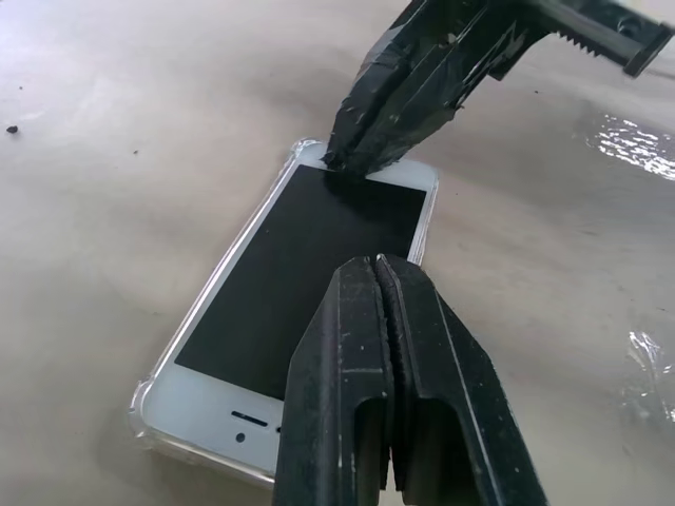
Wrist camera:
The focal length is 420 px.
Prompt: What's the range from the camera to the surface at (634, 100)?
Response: Around 25 cm.

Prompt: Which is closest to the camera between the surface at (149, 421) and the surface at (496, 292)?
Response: The surface at (149, 421).

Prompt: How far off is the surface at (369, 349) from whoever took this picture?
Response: Around 6 cm.

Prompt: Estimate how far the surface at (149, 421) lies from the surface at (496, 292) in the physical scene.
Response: Around 12 cm.

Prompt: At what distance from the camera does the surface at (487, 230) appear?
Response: Around 17 cm.

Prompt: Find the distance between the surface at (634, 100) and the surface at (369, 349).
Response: Around 28 cm.

